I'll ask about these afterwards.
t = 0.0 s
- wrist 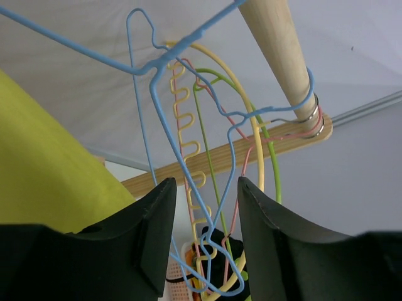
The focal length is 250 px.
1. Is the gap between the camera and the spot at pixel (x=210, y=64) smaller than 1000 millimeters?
yes
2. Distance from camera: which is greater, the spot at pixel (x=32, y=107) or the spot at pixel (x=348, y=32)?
the spot at pixel (x=348, y=32)
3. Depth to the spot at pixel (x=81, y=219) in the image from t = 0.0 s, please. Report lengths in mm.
208 millimeters
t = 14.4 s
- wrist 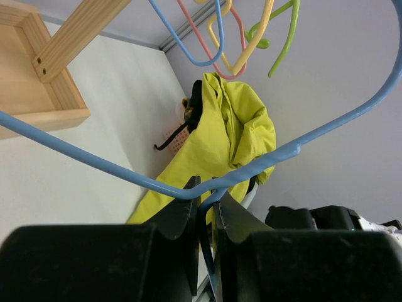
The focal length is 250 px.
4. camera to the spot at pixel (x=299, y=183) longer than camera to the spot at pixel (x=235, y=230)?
yes
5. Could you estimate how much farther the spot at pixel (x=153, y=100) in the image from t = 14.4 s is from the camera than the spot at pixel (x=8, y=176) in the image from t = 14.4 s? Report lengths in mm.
381 millimeters
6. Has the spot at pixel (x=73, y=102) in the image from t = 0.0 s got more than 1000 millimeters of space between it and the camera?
no
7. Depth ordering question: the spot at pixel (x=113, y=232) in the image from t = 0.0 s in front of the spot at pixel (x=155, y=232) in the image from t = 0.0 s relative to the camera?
yes
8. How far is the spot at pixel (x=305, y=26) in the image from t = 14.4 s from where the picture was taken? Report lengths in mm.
738 millimeters
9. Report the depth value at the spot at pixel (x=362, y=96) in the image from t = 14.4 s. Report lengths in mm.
701 millimeters
